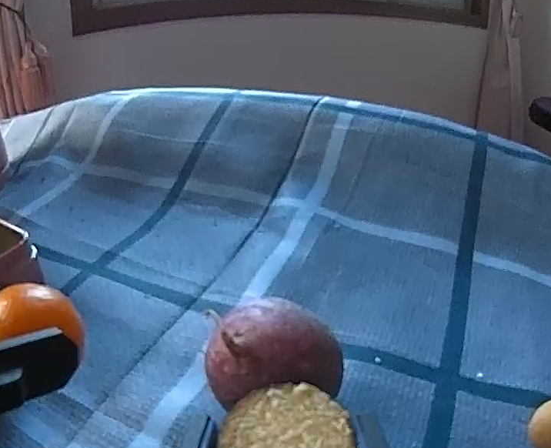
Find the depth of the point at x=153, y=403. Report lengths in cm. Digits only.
17.9
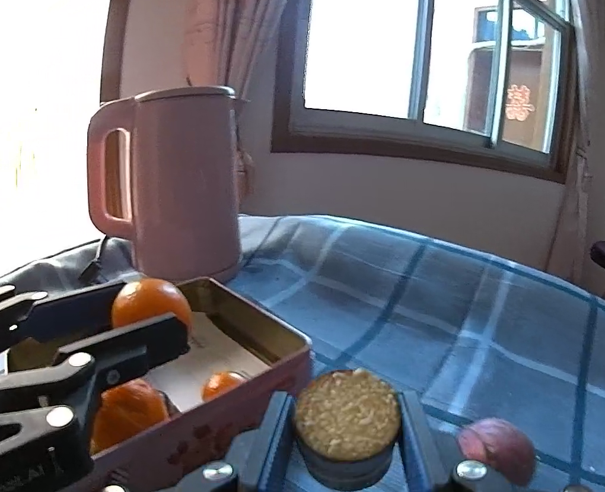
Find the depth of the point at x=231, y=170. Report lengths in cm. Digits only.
41.7
